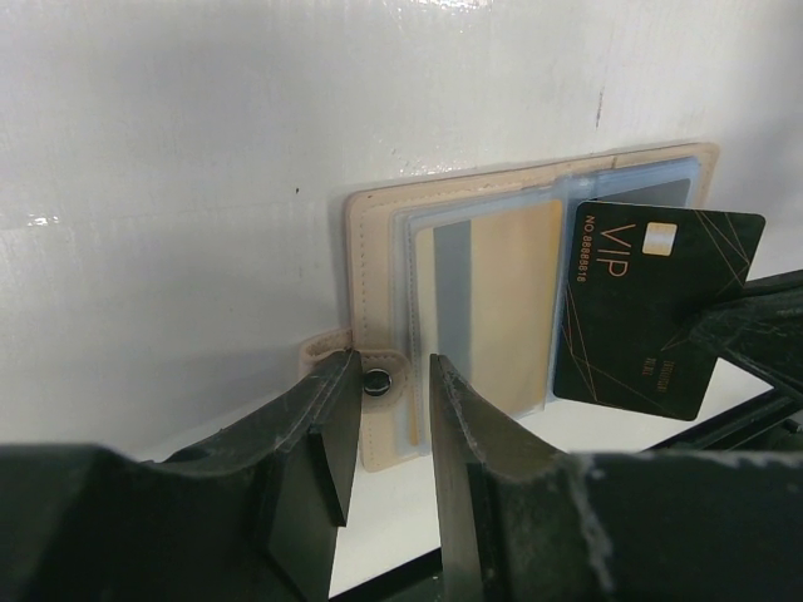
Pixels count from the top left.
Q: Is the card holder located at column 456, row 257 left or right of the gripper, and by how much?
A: 20 mm to the right, roughly.
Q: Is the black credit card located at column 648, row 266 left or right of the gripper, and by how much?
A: 89 mm to the right, roughly.
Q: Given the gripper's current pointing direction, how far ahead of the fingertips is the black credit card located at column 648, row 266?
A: Still 38 mm.
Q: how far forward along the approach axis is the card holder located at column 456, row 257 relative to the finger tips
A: 31 mm or so.
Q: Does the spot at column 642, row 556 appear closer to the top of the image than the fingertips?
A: No.
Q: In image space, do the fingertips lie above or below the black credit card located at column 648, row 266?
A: In the image, the fingertips are below the black credit card located at column 648, row 266.
